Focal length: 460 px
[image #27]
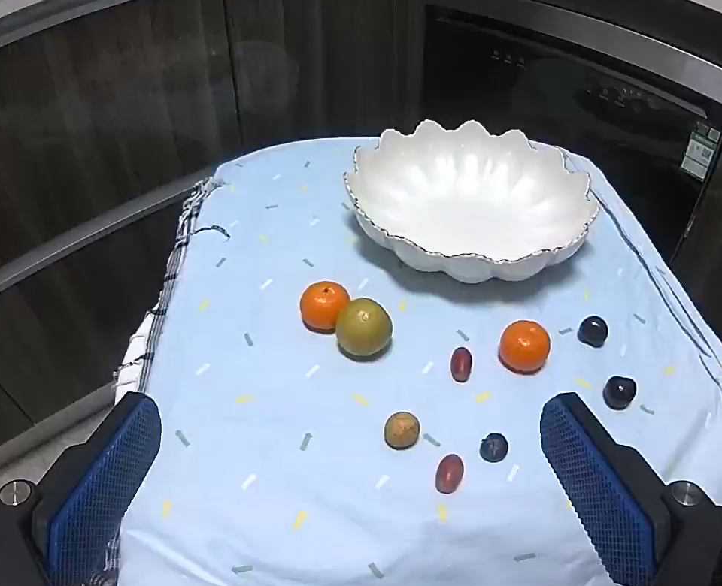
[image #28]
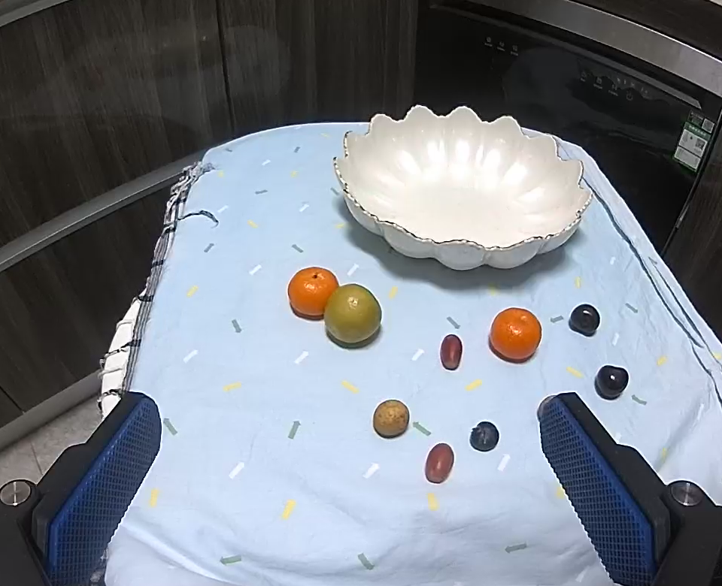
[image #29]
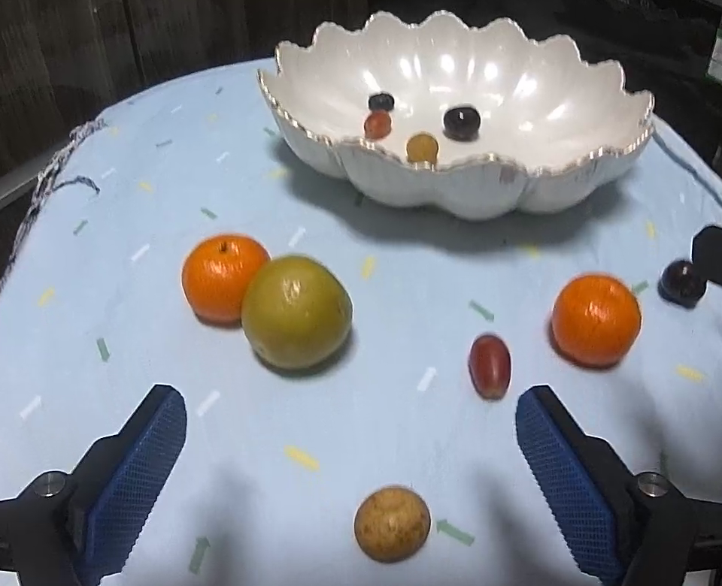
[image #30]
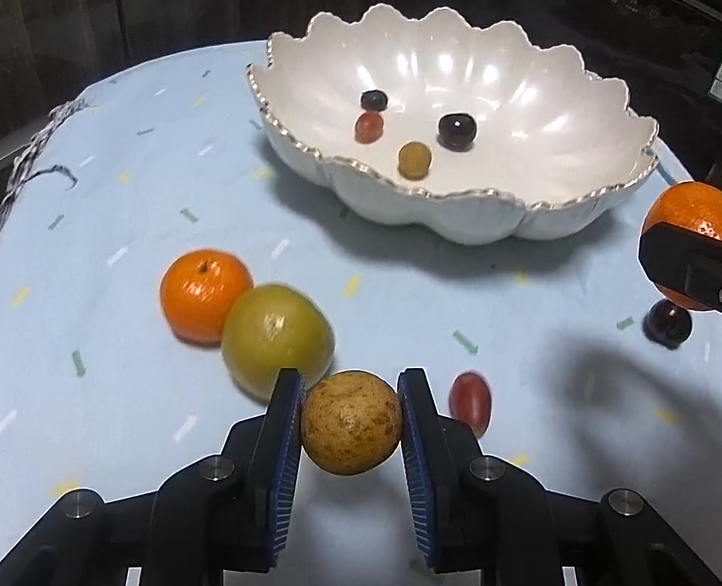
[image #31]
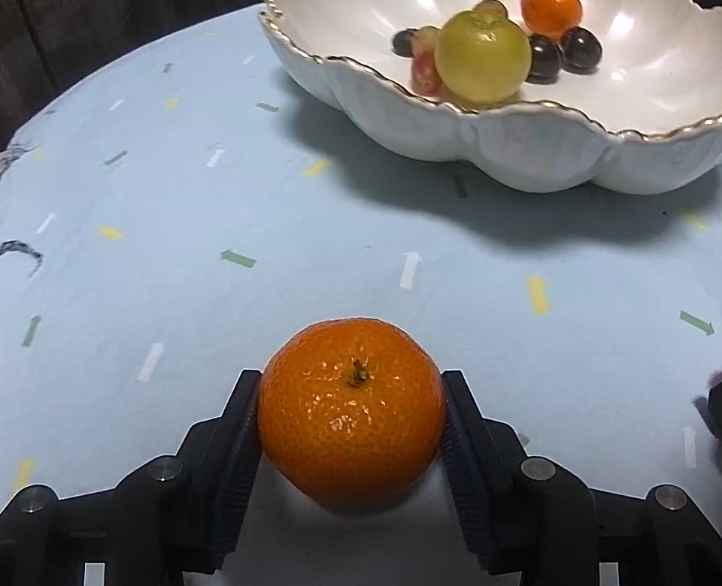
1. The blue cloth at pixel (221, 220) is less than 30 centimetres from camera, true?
yes
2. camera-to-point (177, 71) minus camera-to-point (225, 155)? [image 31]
roughly 6.9 centimetres
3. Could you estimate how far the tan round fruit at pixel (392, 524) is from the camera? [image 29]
roughly 13.9 centimetres
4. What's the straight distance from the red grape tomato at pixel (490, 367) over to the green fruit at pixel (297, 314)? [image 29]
roughly 8.4 centimetres
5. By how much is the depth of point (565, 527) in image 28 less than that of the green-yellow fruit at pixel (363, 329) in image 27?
10.3 centimetres
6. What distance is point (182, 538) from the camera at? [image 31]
roughly 6.6 centimetres
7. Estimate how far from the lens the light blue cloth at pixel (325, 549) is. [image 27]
roughly 27.7 centimetres
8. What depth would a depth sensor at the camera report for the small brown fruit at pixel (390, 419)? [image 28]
roughly 32.2 centimetres
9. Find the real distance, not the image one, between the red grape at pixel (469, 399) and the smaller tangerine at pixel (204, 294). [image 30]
roughly 12.5 centimetres
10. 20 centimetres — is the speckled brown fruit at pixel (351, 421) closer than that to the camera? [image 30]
yes
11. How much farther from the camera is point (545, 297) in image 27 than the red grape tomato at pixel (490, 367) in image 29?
25.3 centimetres
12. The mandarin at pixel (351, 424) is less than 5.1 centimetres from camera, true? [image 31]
no
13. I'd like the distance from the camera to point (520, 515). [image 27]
roughly 28.9 centimetres
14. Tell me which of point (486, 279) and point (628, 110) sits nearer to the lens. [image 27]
point (486, 279)
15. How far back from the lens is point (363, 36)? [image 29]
roughly 37.7 centimetres
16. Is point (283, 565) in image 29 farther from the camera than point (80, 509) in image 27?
yes
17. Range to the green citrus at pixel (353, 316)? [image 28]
roughly 37.1 centimetres
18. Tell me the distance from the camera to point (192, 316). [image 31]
roughly 15.9 centimetres
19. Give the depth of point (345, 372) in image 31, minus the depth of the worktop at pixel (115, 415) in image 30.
-8.7 centimetres
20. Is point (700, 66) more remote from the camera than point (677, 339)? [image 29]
yes
